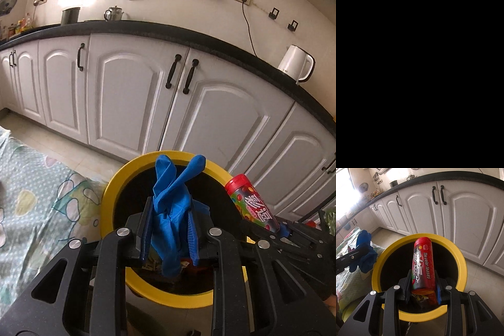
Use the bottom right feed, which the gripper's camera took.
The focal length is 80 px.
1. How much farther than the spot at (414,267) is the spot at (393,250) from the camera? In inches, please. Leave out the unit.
6.9
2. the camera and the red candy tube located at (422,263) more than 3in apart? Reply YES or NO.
YES
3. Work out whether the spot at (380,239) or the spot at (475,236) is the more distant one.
spot at (380,239)
